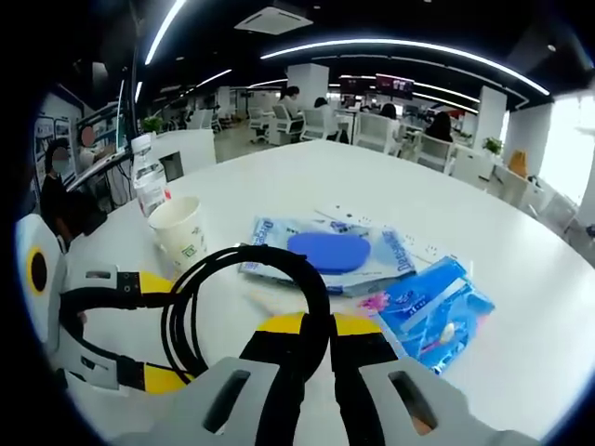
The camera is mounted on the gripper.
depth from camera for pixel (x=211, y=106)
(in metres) About 4.204 m from the camera.
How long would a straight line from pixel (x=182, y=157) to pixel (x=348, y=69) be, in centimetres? Looks like 464.4 cm.
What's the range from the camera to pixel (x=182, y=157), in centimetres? It's 151.7 cm away.
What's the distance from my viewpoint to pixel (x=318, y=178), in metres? Roughly 0.507 m.
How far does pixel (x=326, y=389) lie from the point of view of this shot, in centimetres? It's 12.7 cm away.
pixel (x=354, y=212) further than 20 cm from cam Yes
